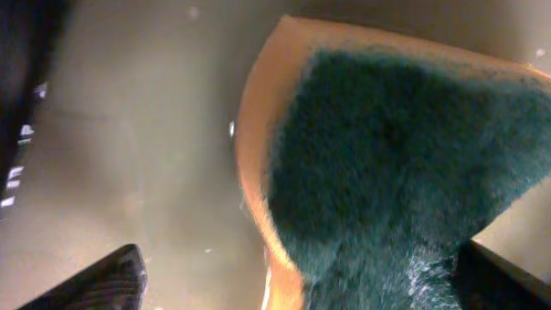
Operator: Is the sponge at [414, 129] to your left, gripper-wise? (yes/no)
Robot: No
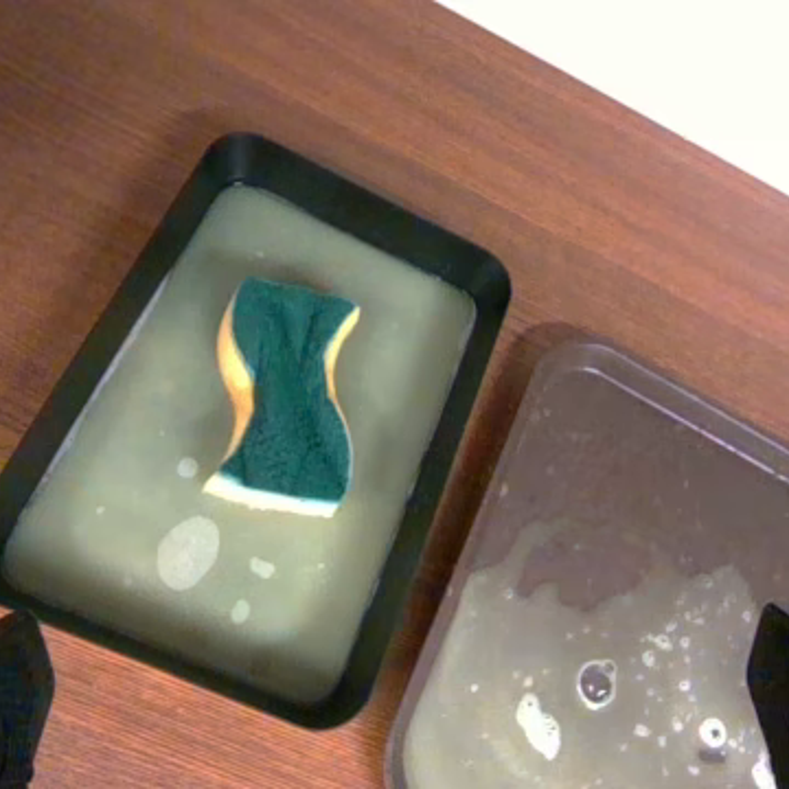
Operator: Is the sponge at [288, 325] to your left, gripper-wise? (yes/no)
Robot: Yes
